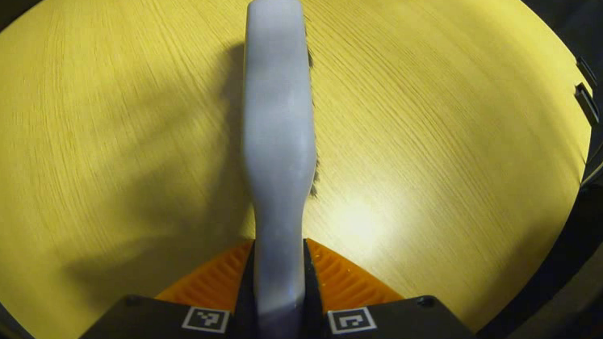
Which of the two, pixel (x=152, y=70) or pixel (x=263, y=37), is further from the camera? pixel (x=152, y=70)
Which one is more in the foreground, pixel (x=278, y=265) or pixel (x=449, y=63)? pixel (x=278, y=265)
Estimate the camera's range to pixel (x=206, y=36). I need it in centimeters. Digits only. 17
Find the distance between pixel (x=278, y=265) and the wooden desktop located at (x=103, y=101). I need it in centimeters. Digits only. 18
If I'm looking through this camera, how far away is pixel (x=303, y=303)? I need it in centimeters. Digits only. 9
What's the straight distance from pixel (x=206, y=36) over to pixel (x=152, y=70)? I need it in centimeters. Digits only. 5
Compute the depth of the wooden desktop located at (x=103, y=101) in camera coordinates. I need it in centimeters. Digits only. 15
Q: distance between pixel (x=201, y=169) and pixel (x=303, y=303)? I need it in centimeters. Digits only. 10
